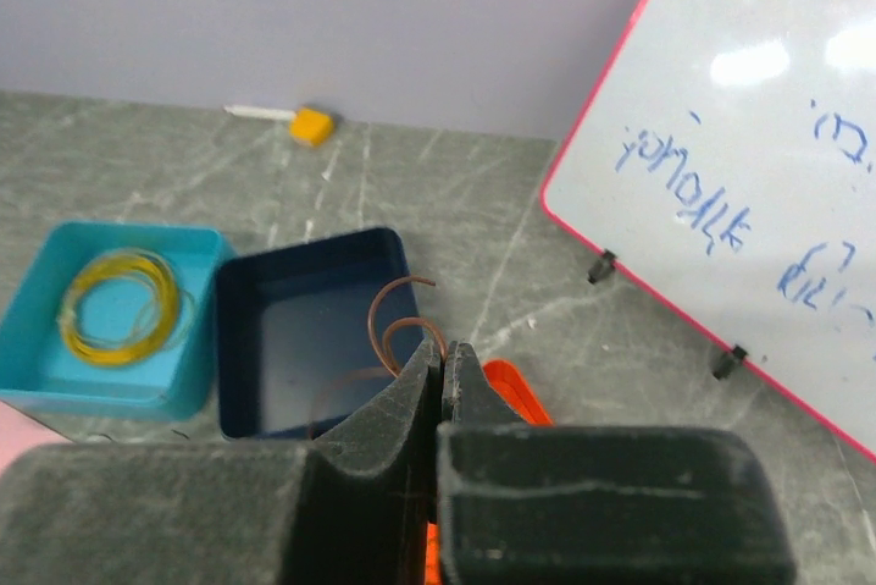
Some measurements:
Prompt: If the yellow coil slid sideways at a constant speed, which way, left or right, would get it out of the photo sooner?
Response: left

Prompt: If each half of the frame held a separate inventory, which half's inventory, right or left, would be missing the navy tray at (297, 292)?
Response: right

